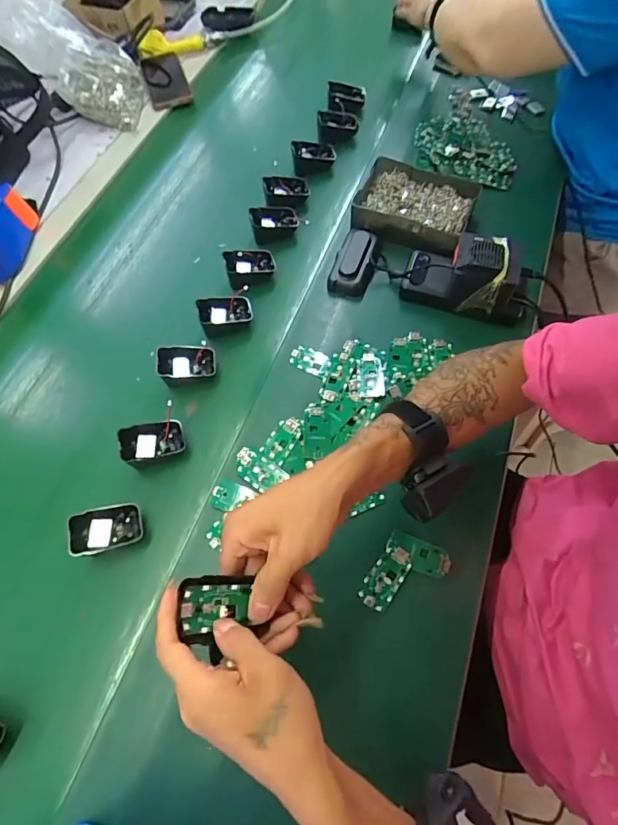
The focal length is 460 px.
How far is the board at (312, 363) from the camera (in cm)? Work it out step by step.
Endpoints: (291, 351), (329, 366)
True size ≈ 5.1 cm
Size in pixels = √((329 - 291)² + (366 - 351)²) = 41 px
Depth = focal length × true size / size in pixels = 460 × 5.1 / 41 = 57.2 cm
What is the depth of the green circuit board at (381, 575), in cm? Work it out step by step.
Endpoints: (405, 547), (366, 607)
True size ≈ 7.1 cm
Size in pixels = √((405 - 366)² + (607 - 547)²) = 72 px
Depth = focal length × true size / size in pixels = 460 × 7.1 / 72 = 45.4 cm
